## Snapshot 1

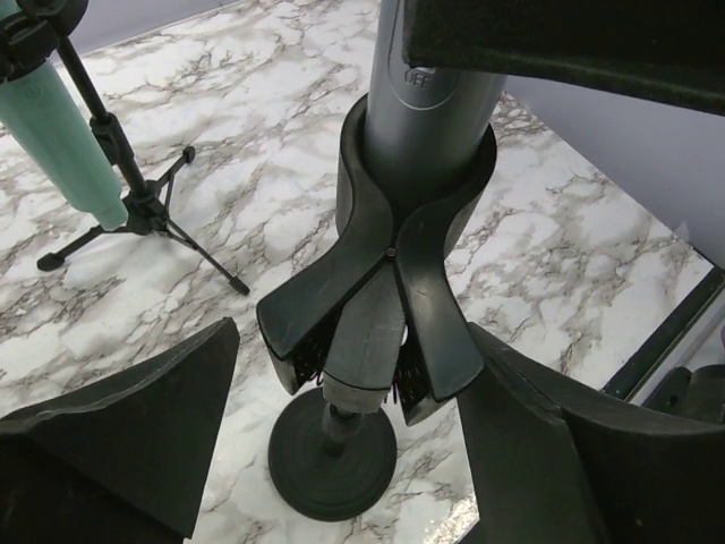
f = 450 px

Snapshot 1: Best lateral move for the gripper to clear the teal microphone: right.
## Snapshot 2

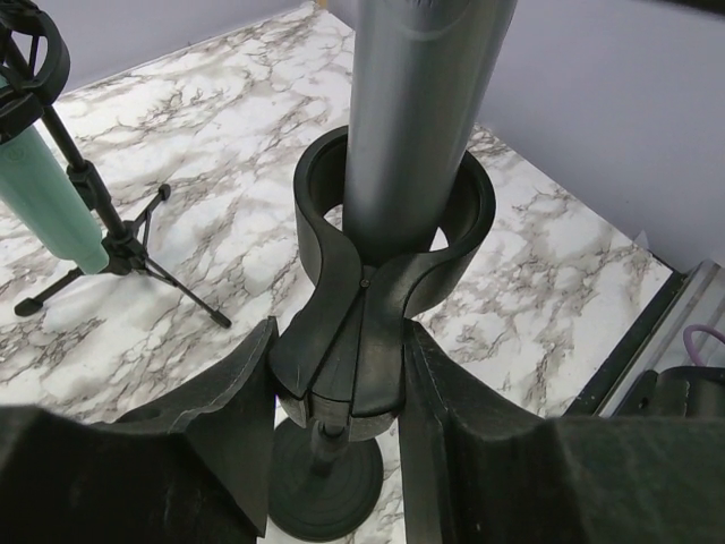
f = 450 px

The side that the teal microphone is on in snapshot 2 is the left.
